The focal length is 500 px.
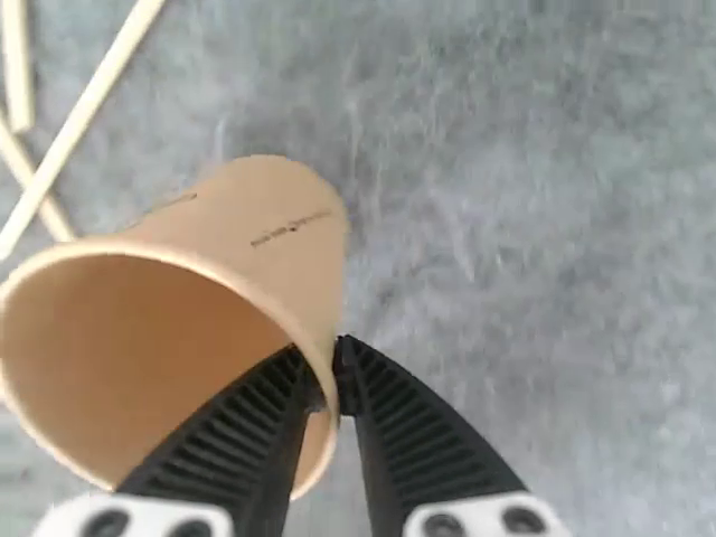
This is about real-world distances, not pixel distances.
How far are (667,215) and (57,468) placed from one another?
0.275m

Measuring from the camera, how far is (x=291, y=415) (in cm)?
10.4

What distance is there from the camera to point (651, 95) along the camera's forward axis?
169 mm

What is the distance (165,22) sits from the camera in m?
0.167

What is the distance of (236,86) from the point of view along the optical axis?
172mm

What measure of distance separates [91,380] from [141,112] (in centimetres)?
9.3

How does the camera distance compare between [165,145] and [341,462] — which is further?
[341,462]

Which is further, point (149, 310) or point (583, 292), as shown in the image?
point (583, 292)

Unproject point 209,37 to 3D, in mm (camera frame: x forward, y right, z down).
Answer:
(167, -53, -77)

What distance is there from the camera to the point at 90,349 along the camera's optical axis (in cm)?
13.8

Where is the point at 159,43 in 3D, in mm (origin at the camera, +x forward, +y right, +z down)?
(169, -70, -75)

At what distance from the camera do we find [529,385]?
8.21 inches

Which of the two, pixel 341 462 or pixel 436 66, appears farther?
pixel 341 462

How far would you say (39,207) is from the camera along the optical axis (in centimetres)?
18.8

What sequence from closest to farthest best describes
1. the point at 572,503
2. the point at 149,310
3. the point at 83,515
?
the point at 83,515
the point at 149,310
the point at 572,503

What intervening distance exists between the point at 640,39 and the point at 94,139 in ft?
0.617

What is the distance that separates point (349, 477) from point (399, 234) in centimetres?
11.5

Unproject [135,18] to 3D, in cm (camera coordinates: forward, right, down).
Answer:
(16.6, -7.7, -8.3)

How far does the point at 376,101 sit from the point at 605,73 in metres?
0.076

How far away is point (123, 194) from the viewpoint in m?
0.185

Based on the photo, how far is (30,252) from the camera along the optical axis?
195mm

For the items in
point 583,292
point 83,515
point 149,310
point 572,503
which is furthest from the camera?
point 572,503

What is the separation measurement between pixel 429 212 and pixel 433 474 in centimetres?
11.3
